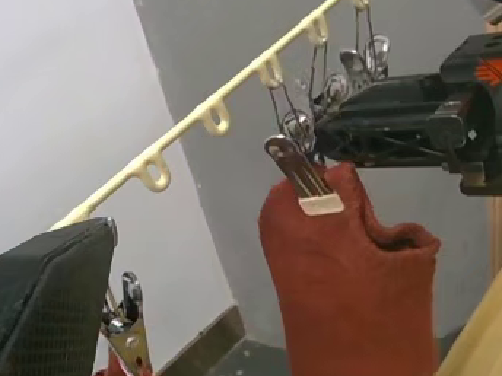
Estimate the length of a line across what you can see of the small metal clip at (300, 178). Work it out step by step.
Real size: about 4.0 cm
Endpoints: (267, 138), (329, 213)
Size in the image = sqrt((329 - 267)^2 + (213 - 138)^2) = 97 px
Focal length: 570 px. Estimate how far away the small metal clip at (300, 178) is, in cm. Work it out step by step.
Depth = focal length * real size / size in the image = 570 * 4.0 / 97 = 23.5 cm
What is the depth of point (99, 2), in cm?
93.9
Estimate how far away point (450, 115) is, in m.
0.193
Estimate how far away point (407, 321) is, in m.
0.272
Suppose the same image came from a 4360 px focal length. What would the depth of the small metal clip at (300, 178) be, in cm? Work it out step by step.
Depth = focal length * real size / size in the image = 4360 * 4.0 / 97 = 179.8 cm
